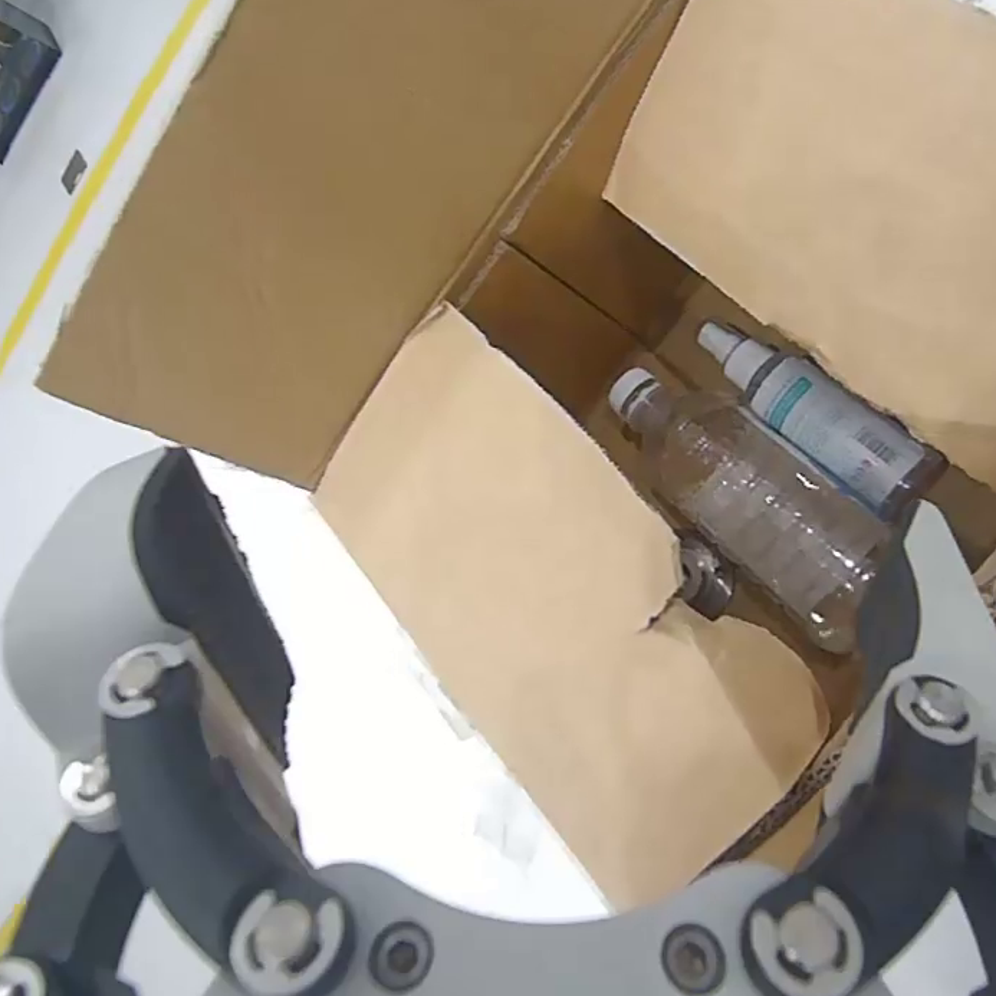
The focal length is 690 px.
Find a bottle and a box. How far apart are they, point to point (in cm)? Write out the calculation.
Bottle: at (861, 449), depth: about 34.3 cm
Box: at (370, 275), depth: about 31.3 cm
Difference across the image: about 25.0 cm
Depth difference = 34.3 - 31.3 = 3.0 cm
Total distance = sqrt(difference across the image^2 + depth difference^2) = sqrt(25.0^2 + 3.0^2) = 25.2 cm
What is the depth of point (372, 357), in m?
0.34
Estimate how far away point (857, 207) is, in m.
0.26
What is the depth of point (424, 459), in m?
0.32
